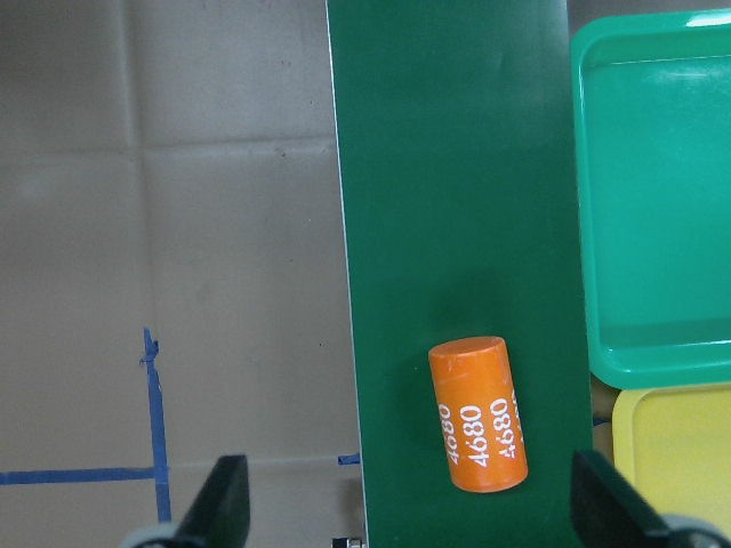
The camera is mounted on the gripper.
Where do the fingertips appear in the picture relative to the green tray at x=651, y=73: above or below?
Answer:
The fingertips appear below the green tray at x=651, y=73 in the picture.
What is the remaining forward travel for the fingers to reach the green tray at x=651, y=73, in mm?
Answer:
252 millimeters.
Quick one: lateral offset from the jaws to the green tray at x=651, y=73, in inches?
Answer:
It's 7.9 inches right.
